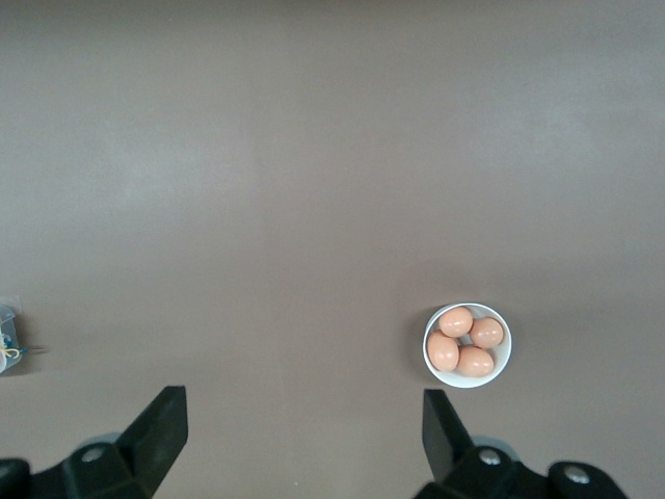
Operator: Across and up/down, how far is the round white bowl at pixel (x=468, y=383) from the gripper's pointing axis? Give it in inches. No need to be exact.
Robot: Right by 8 inches; down by 6 inches.
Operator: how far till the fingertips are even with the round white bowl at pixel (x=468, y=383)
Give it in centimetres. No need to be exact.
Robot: 36 centimetres.
